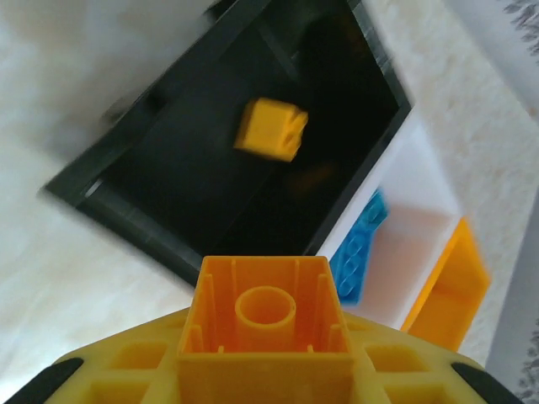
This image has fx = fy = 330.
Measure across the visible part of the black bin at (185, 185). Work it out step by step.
True span: about 17.5 cm
Edges: (147, 253), (375, 32)
Span in pixels = sqrt((375 - 147)^2 + (253 - 32)^2) = 318 px
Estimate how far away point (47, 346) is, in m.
0.190
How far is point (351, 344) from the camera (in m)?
0.064
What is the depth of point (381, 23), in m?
0.299
